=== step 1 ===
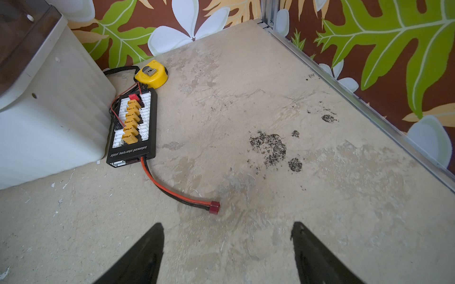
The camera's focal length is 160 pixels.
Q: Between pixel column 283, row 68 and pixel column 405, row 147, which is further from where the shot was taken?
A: pixel column 283, row 68
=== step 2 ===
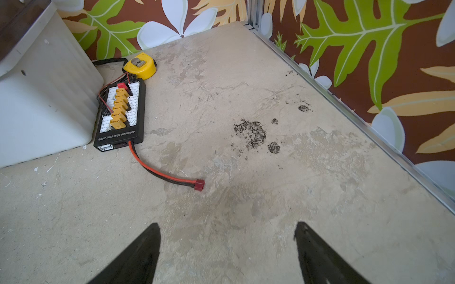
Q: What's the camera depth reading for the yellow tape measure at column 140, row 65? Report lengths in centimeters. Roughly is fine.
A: That's 33cm.
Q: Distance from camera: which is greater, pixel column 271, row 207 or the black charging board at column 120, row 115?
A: The black charging board at column 120, row 115 is more distant.
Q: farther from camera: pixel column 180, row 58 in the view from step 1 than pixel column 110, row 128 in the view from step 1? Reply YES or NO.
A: YES.
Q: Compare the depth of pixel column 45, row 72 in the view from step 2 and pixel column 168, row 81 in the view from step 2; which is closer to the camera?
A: It looks like pixel column 45, row 72 in the view from step 2 is nearer.
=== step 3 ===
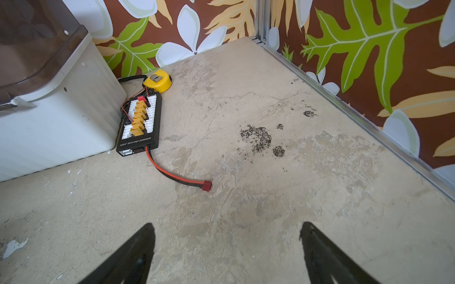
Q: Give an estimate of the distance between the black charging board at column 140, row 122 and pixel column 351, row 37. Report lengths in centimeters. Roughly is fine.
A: It comes to 42cm.
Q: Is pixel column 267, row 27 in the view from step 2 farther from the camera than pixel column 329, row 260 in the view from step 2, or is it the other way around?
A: The more distant is pixel column 267, row 27 in the view from step 2.
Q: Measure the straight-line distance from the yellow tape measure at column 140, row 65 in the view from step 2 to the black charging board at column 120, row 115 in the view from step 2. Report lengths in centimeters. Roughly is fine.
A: I get 12cm.
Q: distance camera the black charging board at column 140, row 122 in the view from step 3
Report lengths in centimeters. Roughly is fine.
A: It's roughly 30cm from the lens.
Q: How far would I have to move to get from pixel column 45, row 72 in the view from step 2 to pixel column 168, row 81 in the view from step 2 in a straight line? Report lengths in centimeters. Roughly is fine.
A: Looks like 18cm.
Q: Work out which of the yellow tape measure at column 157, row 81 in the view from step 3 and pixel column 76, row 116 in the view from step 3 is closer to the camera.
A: Should be pixel column 76, row 116 in the view from step 3.
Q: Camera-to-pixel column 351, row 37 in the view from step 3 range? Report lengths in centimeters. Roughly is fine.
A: The depth is 29cm.
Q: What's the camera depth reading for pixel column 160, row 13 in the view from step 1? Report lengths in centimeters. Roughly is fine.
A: 37cm or so.
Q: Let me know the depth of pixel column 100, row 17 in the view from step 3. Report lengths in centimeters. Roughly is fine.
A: That's 36cm.
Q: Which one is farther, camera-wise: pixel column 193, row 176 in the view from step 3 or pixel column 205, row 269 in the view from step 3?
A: Pixel column 193, row 176 in the view from step 3 is deeper.
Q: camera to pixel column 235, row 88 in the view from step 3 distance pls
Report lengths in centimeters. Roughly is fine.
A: I'd say 35cm.
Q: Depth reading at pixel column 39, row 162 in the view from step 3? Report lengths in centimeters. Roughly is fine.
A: I'd say 27cm.
